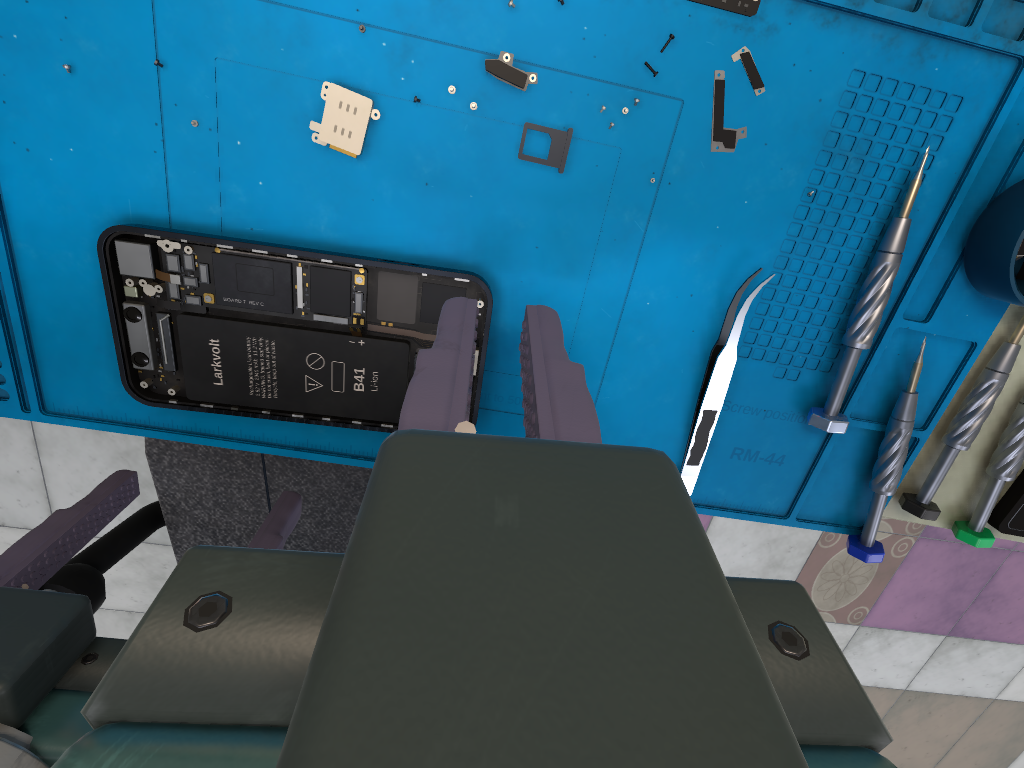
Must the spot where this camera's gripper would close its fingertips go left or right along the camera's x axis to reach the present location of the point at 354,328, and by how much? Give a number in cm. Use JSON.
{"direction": "left", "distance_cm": 6.0}

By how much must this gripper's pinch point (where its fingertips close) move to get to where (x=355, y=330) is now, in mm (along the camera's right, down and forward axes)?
(-60, -1, 33)

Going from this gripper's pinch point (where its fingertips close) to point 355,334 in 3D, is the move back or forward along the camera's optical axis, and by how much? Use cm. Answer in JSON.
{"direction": "forward", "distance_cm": 3.7}

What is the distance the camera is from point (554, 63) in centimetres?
17.2

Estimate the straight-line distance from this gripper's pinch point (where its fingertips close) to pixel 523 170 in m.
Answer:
0.064

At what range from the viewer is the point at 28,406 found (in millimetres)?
218

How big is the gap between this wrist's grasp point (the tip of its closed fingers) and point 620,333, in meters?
0.070

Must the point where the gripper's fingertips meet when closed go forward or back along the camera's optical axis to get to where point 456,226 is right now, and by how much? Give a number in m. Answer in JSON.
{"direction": "forward", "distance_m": 0.026}

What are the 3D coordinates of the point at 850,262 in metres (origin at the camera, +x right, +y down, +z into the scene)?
(0.142, -0.051, 0.206)

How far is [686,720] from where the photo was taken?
3.0 centimetres

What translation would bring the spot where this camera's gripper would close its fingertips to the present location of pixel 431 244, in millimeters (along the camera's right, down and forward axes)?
(-28, -35, 29)

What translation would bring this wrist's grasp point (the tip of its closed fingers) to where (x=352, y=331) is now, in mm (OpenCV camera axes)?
(-61, -1, 34)

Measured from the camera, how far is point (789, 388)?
22.8cm

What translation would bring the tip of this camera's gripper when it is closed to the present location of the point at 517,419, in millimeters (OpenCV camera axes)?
(7, 37, 62)

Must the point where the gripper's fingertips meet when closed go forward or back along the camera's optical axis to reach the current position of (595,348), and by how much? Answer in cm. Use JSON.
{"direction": "forward", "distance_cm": 4.9}

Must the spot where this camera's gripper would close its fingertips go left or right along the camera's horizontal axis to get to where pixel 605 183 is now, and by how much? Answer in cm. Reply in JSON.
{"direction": "right", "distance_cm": 4.0}

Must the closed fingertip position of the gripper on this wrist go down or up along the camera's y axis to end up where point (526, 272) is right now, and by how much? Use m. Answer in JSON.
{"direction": "up", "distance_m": 0.025}
